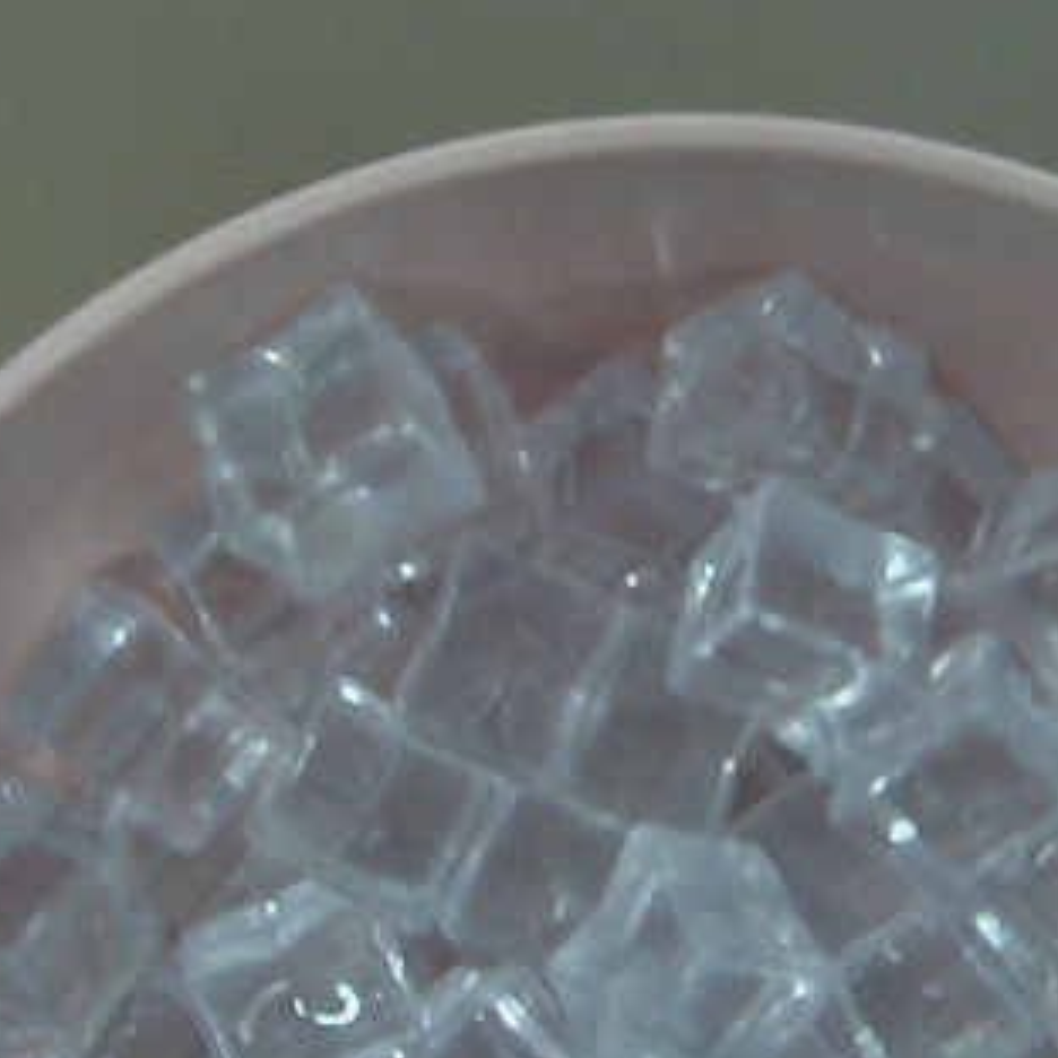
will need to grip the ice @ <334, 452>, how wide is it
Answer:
0.028 m
